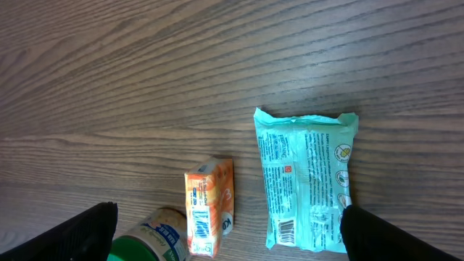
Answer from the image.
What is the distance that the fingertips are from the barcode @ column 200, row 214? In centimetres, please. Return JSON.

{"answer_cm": 10.5}

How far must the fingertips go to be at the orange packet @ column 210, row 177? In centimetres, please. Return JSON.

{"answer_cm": 9.3}

